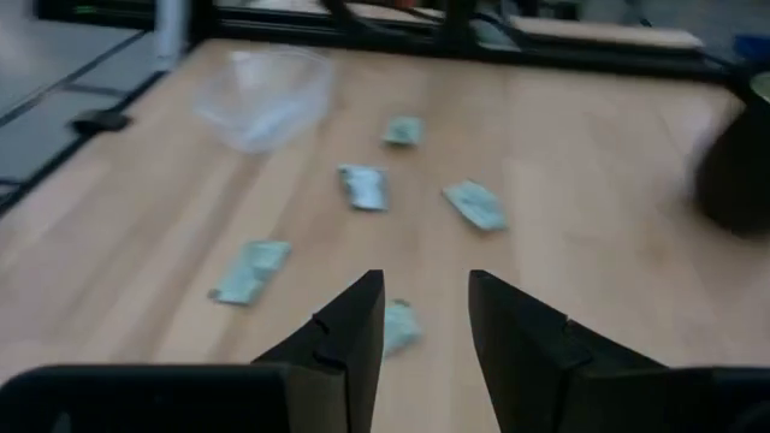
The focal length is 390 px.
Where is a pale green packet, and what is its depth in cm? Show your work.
Location: (262, 254)
Opposite edges: (229, 303), (273, 240)
Apparent span = sqrt((273 - 229)^2 + (303 - 240)^2) = 77 px
Physical span: about 5.8 cm
Distance from the camera = focal length * physical span / apparent span = 390 * 5.8 / 77 = 29.4 cm
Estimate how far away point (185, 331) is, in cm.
25.4
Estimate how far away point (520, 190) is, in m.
0.357
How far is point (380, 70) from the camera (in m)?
0.516
